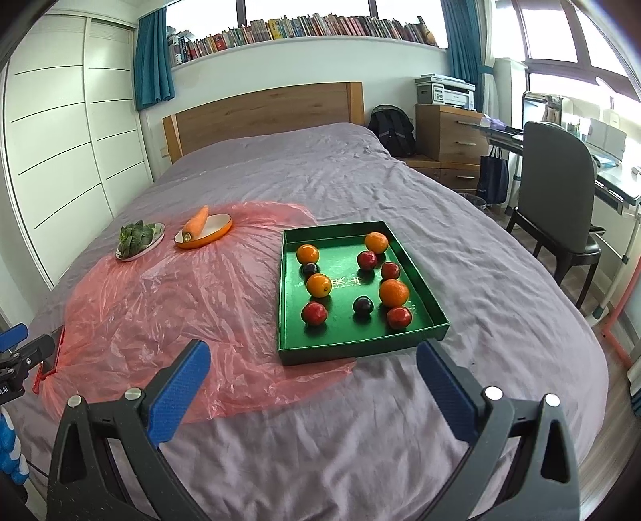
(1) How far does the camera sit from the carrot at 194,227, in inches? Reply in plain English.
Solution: The camera sees the carrot at 194,227 at a depth of 23.3 inches.
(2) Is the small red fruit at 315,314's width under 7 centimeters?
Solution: yes
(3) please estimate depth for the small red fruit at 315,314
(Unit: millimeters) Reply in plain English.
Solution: Relative to the camera, the small red fruit at 315,314 sits at a depth of 328 millimeters.
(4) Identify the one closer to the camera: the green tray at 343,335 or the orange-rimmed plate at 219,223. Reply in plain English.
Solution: When the green tray at 343,335 and the orange-rimmed plate at 219,223 are compared by distance to the camera, the closer is the green tray.
